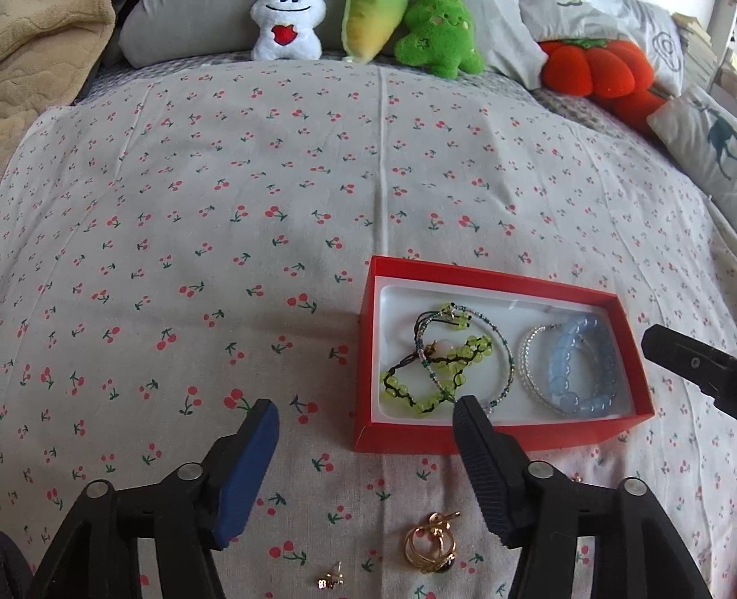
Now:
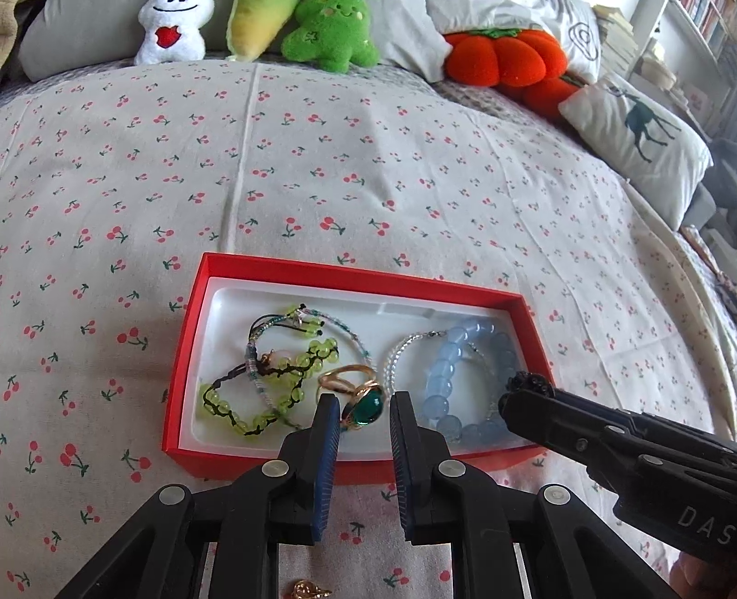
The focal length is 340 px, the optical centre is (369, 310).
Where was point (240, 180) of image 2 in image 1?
[383, 176]
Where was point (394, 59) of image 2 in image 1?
[496, 66]
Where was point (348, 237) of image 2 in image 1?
[482, 234]
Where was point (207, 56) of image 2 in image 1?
[324, 56]
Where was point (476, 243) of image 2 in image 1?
[582, 248]
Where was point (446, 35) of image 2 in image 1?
[540, 43]
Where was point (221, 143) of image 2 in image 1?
[360, 140]
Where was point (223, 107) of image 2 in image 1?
[357, 107]
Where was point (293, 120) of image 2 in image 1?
[423, 125]
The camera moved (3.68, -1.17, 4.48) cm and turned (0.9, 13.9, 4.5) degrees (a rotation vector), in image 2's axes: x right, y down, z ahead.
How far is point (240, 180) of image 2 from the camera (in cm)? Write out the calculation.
In image 1: (383, 176)
Lens distortion: too large to triangulate
Depth by eye ≈ 25.1 cm
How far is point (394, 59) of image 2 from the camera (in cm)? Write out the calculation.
In image 1: (496, 66)
Lens distortion: too large to triangulate
Depth by eye ≈ 55.7 cm
